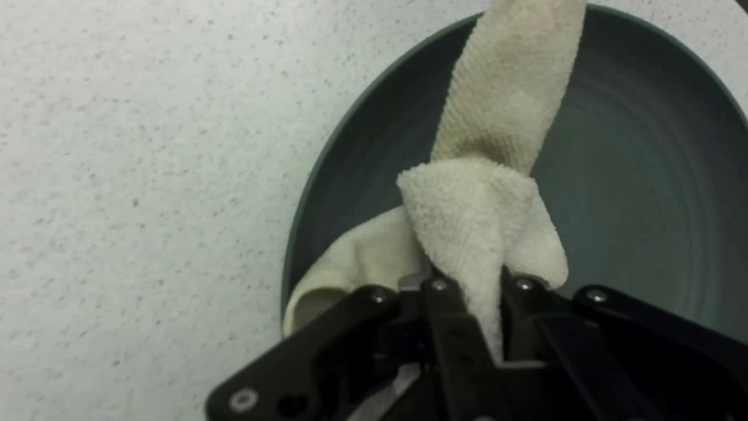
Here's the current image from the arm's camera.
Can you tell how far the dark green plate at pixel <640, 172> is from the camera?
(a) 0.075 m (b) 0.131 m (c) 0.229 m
c
